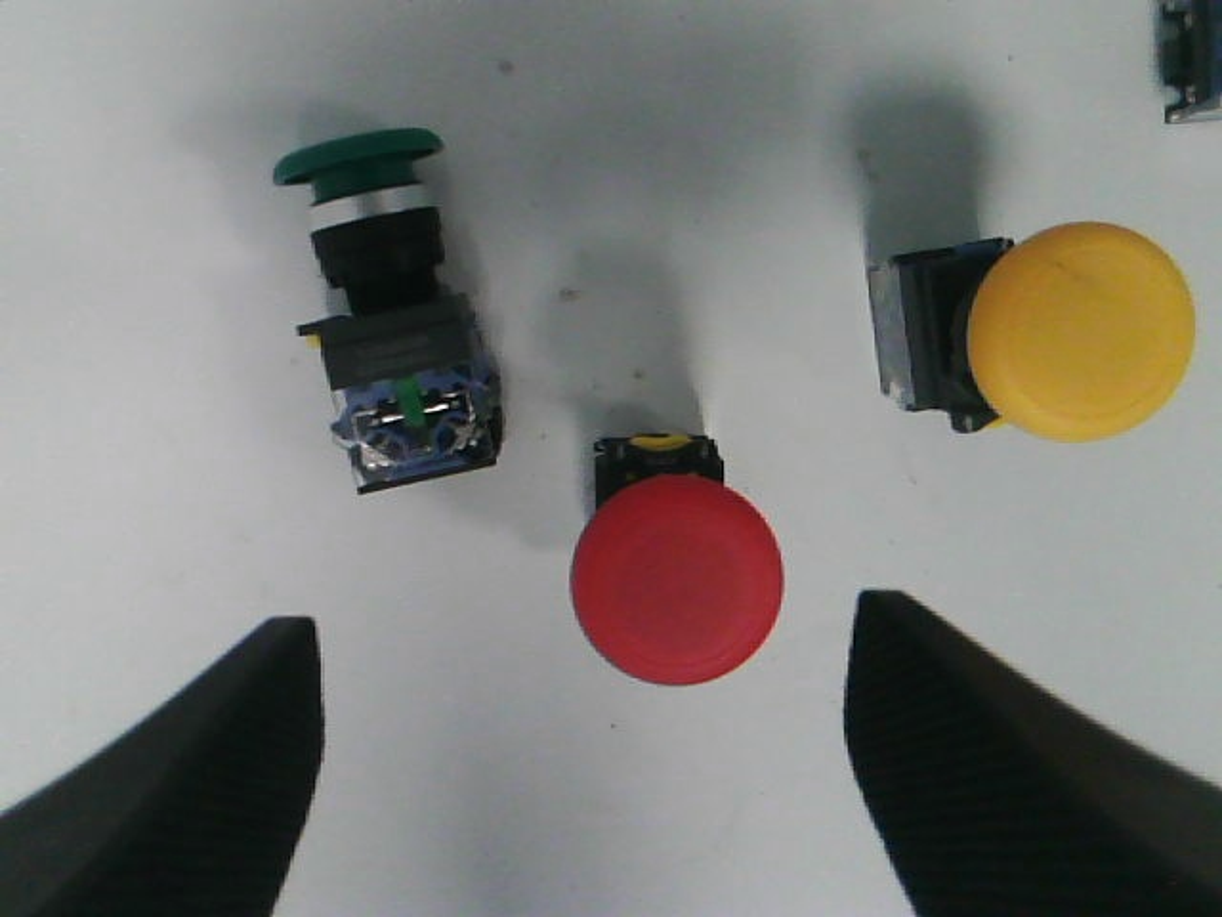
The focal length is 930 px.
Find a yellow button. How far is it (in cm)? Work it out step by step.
Pixel: (1079, 319)
Endpoints: (1081, 224), (1081, 440)
Size in the image = 440 - 224 = 216 px
True size: about 3.7 cm
Distance from the camera = focal length * true size / size in the image = 930 * 3.7 / 216 = 15.9 cm
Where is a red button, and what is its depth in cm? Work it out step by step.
Pixel: (676, 562)
Endpoints: (571, 579), (781, 579)
Size in the image = 781 - 571 = 210 px
True size: about 3.7 cm
Distance from the camera = focal length * true size / size in the image = 930 * 3.7 / 210 = 16.4 cm
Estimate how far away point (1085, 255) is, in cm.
16.1
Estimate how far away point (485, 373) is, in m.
0.219
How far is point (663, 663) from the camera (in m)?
0.167
